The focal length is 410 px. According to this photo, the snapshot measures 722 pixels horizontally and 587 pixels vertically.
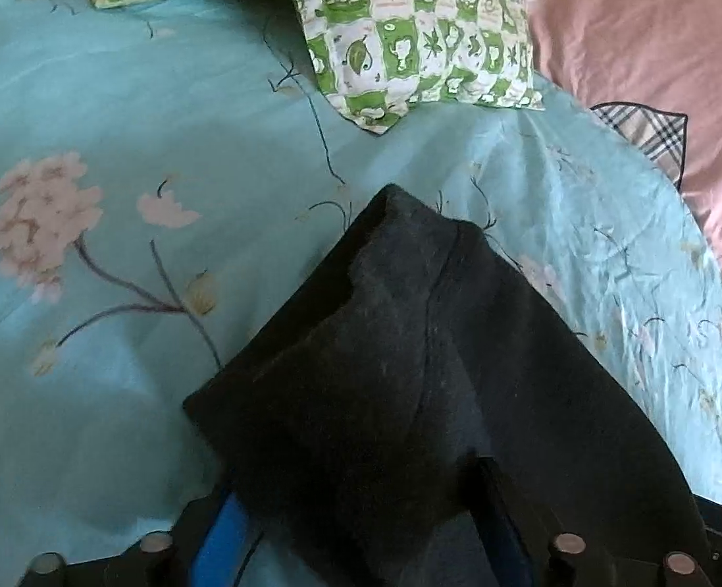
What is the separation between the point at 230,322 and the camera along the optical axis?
0.430 feet

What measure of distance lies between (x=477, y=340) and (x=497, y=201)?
0.545 ft

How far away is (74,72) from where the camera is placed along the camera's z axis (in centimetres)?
15.9

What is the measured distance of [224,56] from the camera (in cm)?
24.1

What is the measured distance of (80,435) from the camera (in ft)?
0.293

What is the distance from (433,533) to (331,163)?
0.181 meters

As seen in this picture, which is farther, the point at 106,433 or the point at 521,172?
the point at 521,172

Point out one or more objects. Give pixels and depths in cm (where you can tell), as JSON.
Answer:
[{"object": "pink quilt", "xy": [667, 47]}, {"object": "teal flowered sheet", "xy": [44, 375], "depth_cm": 9.3}, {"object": "green-and-white checked pillow", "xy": [412, 14], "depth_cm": 25.2}, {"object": "dark grey pants", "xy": [405, 375], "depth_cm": 11.4}]

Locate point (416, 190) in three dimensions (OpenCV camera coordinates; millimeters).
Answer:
(32, -61, 231)

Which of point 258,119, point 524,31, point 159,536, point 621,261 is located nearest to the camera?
point 159,536

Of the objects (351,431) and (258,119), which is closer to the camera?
(351,431)

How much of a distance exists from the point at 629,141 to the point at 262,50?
0.513 meters

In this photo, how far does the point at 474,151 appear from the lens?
0.302m

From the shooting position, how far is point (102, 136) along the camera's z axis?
0.500ft

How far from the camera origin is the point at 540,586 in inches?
2.24

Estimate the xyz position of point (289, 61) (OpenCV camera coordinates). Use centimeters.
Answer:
(-5.3, -18.0, 27.2)

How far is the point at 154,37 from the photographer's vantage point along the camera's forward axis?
0.222 metres

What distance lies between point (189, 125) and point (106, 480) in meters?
0.168
